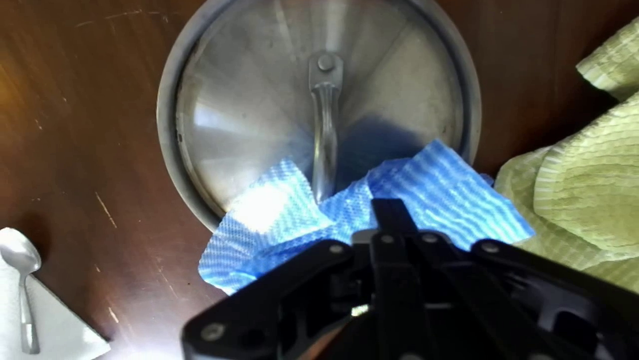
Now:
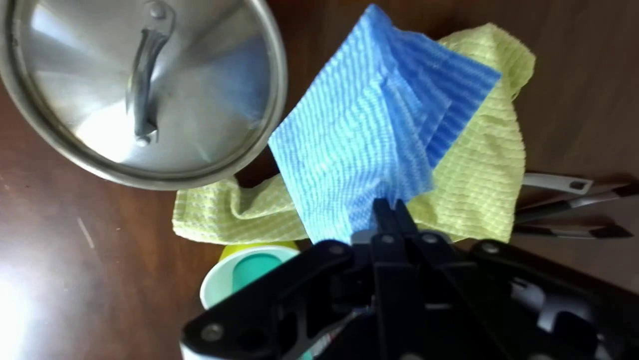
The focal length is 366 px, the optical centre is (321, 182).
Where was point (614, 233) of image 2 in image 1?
out of view
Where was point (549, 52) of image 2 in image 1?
out of view
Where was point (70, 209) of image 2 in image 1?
hidden
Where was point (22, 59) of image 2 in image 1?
[187, 153]
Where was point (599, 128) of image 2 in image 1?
out of view
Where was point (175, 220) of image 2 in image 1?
hidden
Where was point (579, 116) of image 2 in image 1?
out of view
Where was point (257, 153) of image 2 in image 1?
hidden
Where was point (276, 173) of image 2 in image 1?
hidden
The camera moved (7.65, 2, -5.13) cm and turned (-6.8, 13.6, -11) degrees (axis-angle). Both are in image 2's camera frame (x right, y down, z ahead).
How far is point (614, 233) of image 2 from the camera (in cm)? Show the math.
Match in image 1: out of view, so can't triangulate
Estimated depth ≈ 58.7 cm
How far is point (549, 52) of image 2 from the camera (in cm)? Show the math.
Match in image 1: out of view, so can't triangulate
Estimated depth ≈ 41.0 cm
